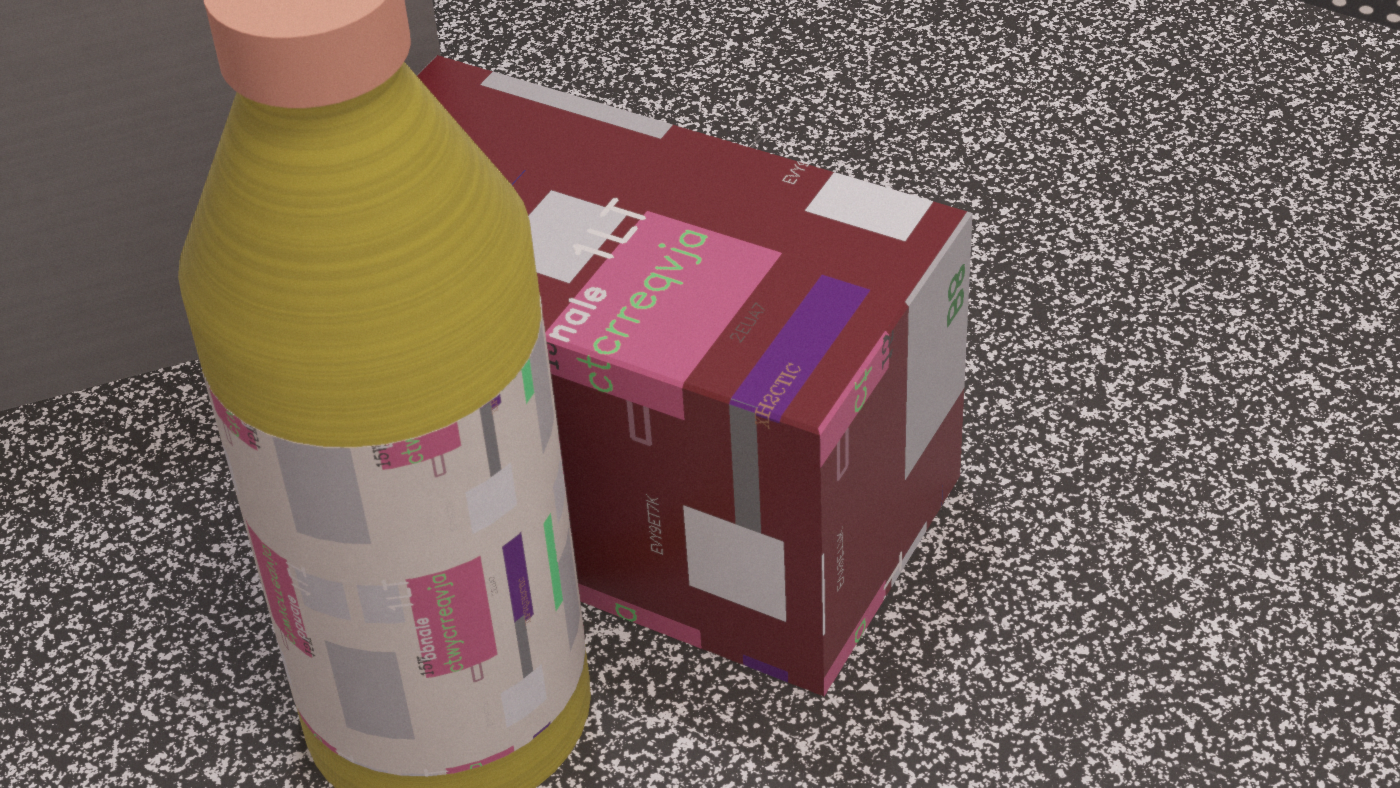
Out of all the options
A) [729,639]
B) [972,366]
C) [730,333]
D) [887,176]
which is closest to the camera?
[730,333]

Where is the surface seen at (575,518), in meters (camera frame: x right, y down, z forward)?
(-0.026, 0.026, 0.468)

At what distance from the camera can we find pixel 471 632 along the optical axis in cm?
41.4

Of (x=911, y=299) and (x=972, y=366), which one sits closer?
(x=911, y=299)

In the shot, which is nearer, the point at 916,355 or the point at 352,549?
the point at 352,549

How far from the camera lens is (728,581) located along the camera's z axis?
17.97 inches

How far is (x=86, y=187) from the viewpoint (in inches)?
19.95

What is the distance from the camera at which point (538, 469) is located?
40.6cm

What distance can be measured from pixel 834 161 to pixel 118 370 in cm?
18.9

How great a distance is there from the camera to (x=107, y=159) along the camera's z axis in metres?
0.504

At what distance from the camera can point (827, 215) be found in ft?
1.495

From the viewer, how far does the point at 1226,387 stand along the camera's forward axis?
0.526 metres

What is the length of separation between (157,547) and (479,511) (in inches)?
5.46

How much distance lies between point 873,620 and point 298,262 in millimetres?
173

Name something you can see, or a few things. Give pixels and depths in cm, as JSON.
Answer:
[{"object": "box", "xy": [732, 370], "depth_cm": 42.5}]

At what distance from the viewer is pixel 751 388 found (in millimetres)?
421

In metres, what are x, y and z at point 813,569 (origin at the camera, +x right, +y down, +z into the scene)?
(0.022, 0.034, 0.440)

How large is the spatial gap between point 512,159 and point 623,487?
75 millimetres
